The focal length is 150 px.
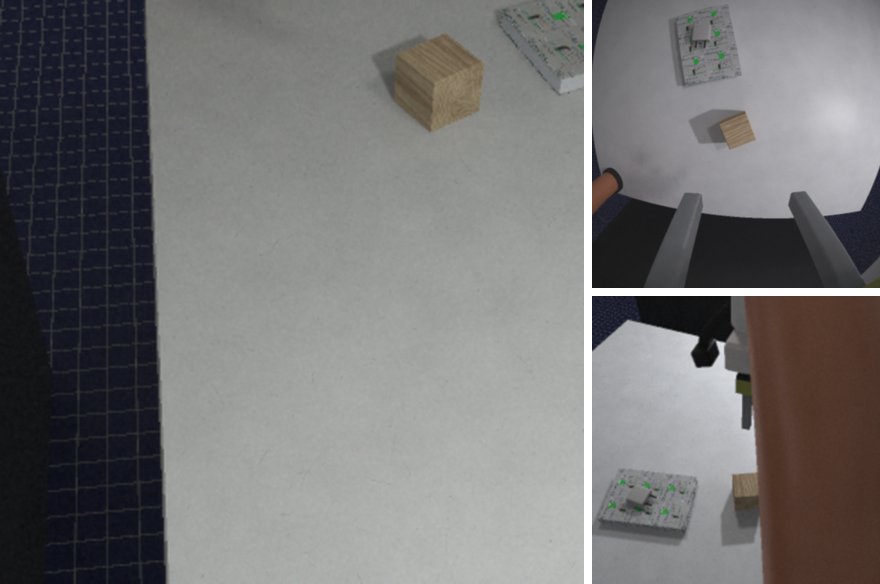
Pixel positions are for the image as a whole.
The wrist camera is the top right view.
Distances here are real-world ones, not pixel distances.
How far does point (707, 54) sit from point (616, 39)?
0.995 feet

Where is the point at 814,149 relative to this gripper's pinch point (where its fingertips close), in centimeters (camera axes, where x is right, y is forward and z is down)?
(19.2, 26.3, -2.3)

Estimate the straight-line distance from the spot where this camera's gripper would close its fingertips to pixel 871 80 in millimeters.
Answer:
484

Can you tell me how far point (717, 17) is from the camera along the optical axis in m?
0.256

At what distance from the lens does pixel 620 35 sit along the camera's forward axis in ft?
0.892

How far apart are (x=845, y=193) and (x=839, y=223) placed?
1823 mm

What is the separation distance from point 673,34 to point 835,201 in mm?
667

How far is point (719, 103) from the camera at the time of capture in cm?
33.2

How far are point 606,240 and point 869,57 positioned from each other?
1578 millimetres

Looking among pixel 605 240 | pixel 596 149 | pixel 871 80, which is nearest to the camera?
pixel 871 80

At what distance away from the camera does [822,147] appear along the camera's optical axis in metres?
0.356

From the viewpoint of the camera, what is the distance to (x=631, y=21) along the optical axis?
26.1cm

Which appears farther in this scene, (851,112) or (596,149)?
(596,149)

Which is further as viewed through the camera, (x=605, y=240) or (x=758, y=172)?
(x=605, y=240)

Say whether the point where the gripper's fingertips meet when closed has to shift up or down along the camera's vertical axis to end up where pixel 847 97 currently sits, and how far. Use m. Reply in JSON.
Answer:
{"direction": "up", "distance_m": 0.159}

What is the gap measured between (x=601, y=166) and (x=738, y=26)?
596mm

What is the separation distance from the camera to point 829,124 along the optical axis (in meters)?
0.338

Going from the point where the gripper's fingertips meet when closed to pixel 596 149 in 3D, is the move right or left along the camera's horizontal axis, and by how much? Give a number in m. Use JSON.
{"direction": "left", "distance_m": 0.478}

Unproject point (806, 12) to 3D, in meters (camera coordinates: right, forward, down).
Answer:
(0.177, 0.256, -0.327)

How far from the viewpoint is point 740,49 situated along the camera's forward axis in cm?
29.5

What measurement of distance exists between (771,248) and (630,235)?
622 millimetres

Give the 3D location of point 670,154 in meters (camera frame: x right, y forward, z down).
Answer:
(-0.165, 0.369, 0.028)

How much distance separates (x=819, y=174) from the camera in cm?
37.8

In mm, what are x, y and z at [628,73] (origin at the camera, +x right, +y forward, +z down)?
(-283, 308, -186)

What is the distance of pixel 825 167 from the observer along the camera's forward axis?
1.220ft

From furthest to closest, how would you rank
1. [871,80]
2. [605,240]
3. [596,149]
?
[605,240]
[596,149]
[871,80]
